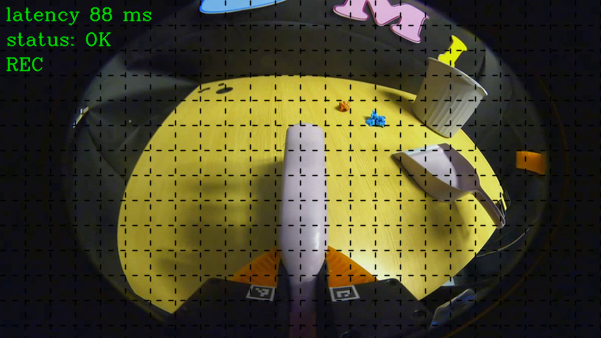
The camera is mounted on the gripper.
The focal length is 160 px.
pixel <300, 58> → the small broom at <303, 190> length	527 millimetres
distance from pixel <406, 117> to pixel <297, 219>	487 millimetres
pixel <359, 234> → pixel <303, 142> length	146 millimetres
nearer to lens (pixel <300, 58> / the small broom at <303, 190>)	The small broom at <303, 190>
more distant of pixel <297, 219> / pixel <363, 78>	Pixel <363, 78>
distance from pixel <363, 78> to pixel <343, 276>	687 millimetres
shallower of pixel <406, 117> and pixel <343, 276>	Pixel <343, 276>
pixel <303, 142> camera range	132 millimetres
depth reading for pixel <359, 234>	177 millimetres
